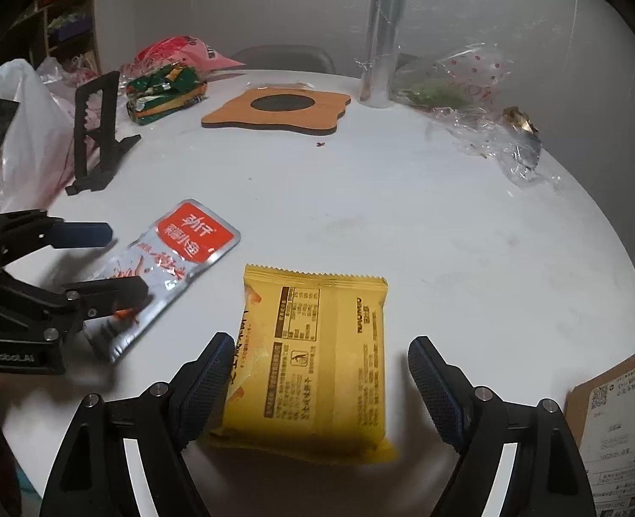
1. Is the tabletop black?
No, it's white
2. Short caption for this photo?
Robot grippers over snack packets on a white table
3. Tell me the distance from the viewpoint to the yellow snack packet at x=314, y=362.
It's about 0.101 m away.
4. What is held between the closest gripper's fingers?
Nothing, they're open around a yellow packet
